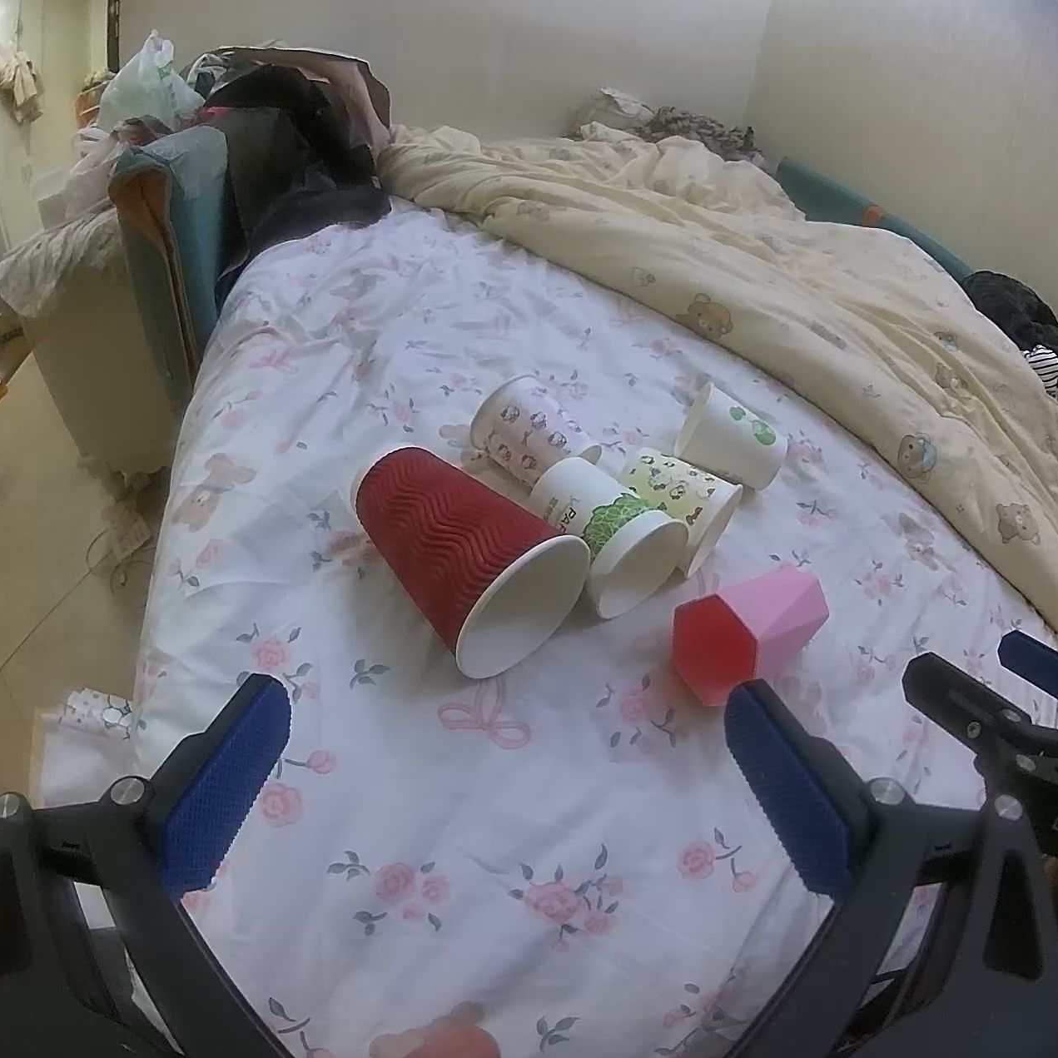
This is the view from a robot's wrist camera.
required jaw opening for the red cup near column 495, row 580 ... 0.070 m.
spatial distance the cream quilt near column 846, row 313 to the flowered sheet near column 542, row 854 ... 0.745 m.
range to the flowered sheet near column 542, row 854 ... 0.208 m.
